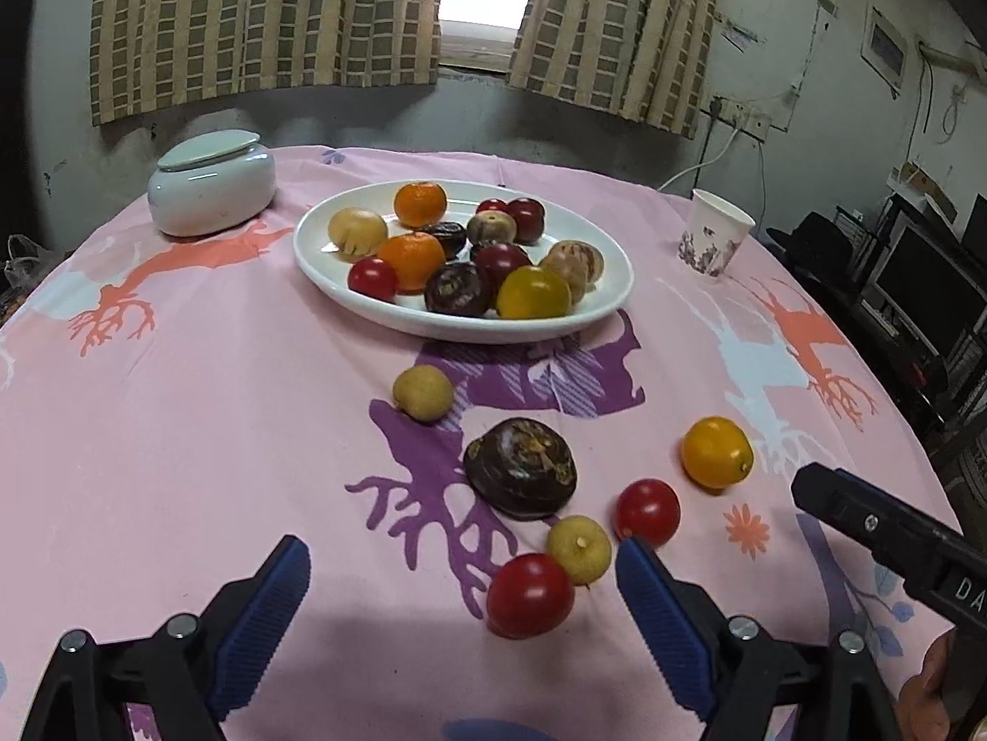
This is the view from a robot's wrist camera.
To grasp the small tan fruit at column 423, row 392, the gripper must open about 30 millimetres.
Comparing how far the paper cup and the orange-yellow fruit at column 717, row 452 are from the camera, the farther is the paper cup.
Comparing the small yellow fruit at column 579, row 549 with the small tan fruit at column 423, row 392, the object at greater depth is the small tan fruit.
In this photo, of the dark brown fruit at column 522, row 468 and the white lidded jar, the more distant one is the white lidded jar.
